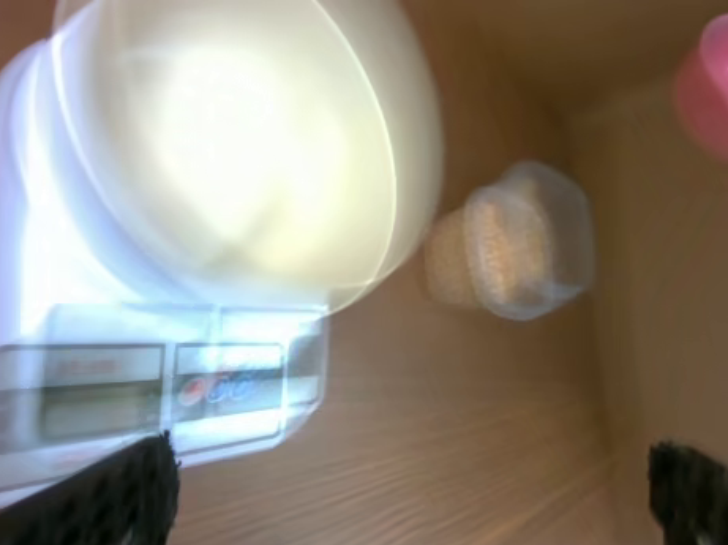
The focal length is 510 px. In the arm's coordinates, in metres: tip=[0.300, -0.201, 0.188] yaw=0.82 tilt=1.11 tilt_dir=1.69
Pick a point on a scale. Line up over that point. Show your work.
Scale: at (125, 348)
Going straight down, the gripper lands at: (53, 447)
Error right in the image ~ 0.020 m
Error up in the image ~ 0.043 m
Image right, in the arm's axes = (cos(yaw), sin(yaw)) = (cos(0.82), sin(0.82)) = (0.682, 0.731)
Image up, in the arm's axes = (-sin(yaw), cos(yaw)) = (-0.731, 0.682)
Move = error right * image right + error up * image up = 0.020 * (0.682, 0.731) + 0.043 * (-0.731, 0.682) = (-0.018, 0.044) m
Target = tip + move = (0.300, -0.201) + (-0.018, 0.044) = (0.282, -0.157) m
Distance to move = sqrt((-0.018)**2 + 0.044**2) = 0.048 m
Already lined up (within 0.02 m)? 0.048 >= 0.02, so no
